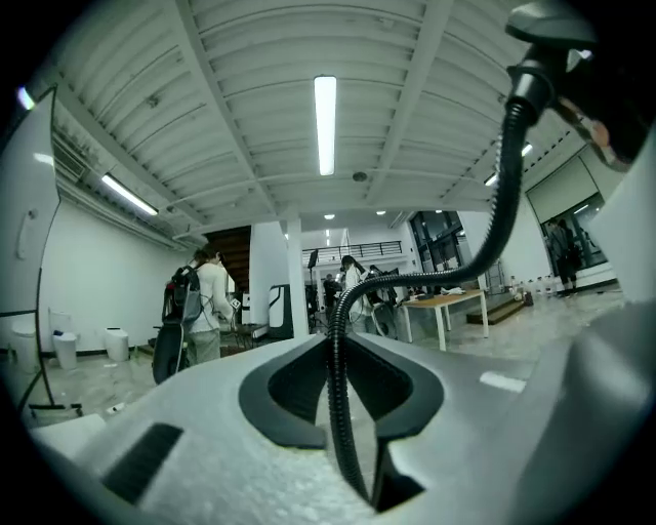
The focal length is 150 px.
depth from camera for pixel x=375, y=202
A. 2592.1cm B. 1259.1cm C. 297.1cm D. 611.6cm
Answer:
C
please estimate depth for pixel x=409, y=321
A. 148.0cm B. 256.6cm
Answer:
B
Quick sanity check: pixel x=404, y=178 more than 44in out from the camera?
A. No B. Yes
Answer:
B
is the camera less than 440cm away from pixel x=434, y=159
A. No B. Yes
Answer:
B
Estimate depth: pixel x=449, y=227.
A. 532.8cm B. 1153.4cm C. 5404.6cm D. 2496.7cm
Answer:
A
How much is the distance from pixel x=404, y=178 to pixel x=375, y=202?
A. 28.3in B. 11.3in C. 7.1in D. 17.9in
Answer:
A
